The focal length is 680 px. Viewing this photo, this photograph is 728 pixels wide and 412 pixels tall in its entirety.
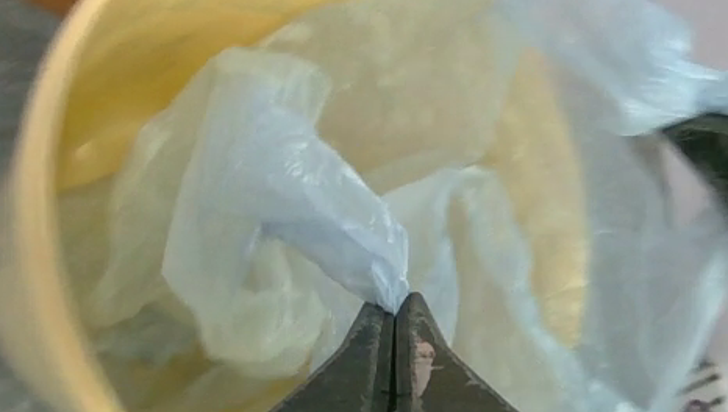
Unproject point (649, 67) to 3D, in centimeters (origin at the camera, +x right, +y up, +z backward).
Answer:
(8.8, 4.3, -20.4)

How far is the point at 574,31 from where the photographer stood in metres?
0.22

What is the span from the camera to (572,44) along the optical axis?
224 mm

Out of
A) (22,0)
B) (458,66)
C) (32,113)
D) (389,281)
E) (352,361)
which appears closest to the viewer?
(352,361)

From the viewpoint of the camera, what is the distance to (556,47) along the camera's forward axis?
0.764 ft

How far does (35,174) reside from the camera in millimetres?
188

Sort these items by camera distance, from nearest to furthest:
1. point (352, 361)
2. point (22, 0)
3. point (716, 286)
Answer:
point (352, 361)
point (716, 286)
point (22, 0)

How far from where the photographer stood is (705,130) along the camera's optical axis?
8.25 inches

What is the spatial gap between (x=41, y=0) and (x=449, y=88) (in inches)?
11.18

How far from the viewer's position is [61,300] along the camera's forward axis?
0.611 feet

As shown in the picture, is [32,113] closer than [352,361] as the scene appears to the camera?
No

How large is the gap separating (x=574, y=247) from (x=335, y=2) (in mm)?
146

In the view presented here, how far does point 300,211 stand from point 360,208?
0.01m

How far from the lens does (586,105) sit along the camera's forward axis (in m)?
0.23

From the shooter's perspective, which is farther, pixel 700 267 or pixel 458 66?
pixel 458 66

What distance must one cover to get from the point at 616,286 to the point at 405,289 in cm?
14.6

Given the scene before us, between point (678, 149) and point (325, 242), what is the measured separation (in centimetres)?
13.4

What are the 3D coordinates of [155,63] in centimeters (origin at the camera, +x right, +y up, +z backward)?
(-8.6, 5.9, -28.7)

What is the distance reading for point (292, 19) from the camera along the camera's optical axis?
0.31 m

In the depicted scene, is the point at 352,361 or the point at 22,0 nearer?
the point at 352,361

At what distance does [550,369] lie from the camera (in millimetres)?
247

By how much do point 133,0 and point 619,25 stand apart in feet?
0.52

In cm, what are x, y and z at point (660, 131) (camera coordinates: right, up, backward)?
(9.7, 2.4, -21.6)
